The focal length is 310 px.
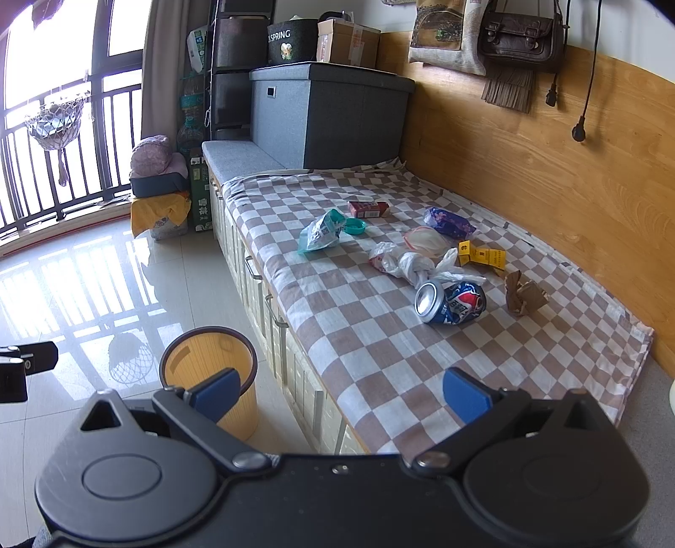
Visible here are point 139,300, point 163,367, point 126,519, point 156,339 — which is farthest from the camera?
point 139,300

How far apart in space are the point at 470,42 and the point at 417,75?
0.339m

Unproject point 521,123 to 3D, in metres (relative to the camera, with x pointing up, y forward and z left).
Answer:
(0.414, 0.595, -0.428)

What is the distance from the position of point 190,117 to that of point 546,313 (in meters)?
1.951

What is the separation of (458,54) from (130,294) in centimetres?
150.8

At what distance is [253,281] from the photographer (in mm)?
819

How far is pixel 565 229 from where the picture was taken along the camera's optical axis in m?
0.585

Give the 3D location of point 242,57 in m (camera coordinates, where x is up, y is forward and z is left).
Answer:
(1.085, 1.090, 0.473)

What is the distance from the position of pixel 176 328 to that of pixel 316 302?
2.880 ft

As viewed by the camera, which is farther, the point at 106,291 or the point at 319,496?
the point at 106,291

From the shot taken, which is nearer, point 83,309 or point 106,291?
point 83,309

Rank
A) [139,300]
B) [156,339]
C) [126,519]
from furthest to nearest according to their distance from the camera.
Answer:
1. [139,300]
2. [156,339]
3. [126,519]

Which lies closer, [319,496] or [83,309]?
[319,496]

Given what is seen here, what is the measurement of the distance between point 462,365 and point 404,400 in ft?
0.337

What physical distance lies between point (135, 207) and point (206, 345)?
3.518 feet

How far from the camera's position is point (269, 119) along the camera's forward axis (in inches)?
40.91

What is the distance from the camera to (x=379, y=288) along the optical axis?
19.25 inches

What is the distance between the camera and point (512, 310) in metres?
0.452

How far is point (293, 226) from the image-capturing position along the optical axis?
622mm

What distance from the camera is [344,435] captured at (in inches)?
18.66

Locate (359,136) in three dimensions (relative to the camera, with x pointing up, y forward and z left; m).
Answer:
(0.480, 0.879, -0.042)

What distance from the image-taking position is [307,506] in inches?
1.74

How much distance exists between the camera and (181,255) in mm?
1450
